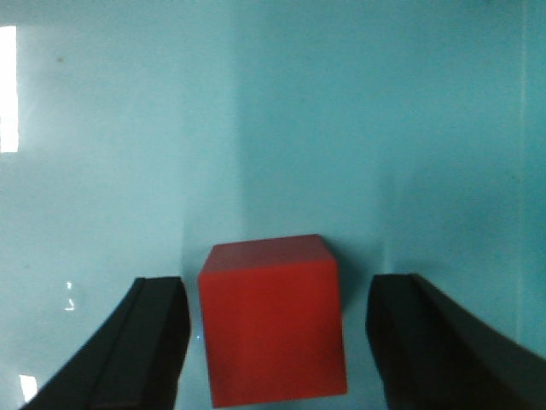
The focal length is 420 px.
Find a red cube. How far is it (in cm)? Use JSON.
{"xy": [270, 290], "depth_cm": 10.9}
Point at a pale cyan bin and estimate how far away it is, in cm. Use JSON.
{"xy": [186, 127], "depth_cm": 13.8}
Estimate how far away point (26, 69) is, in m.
0.136
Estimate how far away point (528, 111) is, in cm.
13.7
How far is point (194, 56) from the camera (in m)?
0.137
